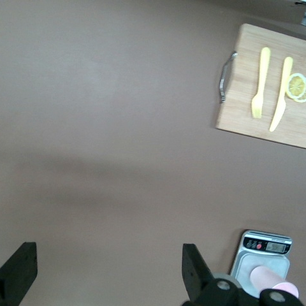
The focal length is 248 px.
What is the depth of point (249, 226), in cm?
64.5
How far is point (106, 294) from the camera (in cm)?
62.6
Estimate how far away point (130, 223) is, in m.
0.60
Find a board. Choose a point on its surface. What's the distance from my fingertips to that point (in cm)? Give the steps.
Where the fingertips would meet: pixel (110, 248), depth: about 16.4 cm
Board: pixel (245, 120), depth: about 59.0 cm
Forward = object depth - fingertip depth = 59.0 - 16.4 = 42.6 cm
Right of the fingertips: about 29.7 cm
Down from the fingertips: about -14.6 cm
Total distance = sqrt(forward^2 + right^2 + down^2) = sqrt(42.6^2 + 29.7^2 + (-14.6)^2) = 53.9 cm
